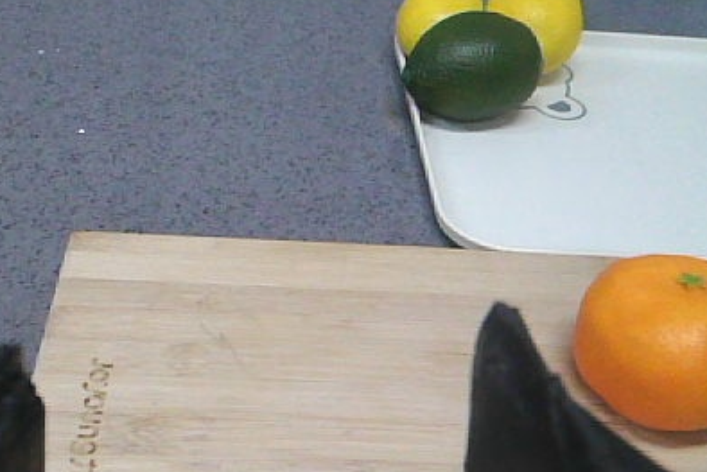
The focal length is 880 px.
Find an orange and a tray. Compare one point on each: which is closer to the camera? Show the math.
Orange: at (675, 334), depth ~ 32.8 cm
Tray: at (695, 146), depth ~ 56.1 cm
Compare the depths: 32.8 < 56.1
Closer to the camera: orange
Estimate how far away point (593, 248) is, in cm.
46.6
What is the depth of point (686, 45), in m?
0.664
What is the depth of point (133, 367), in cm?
35.9
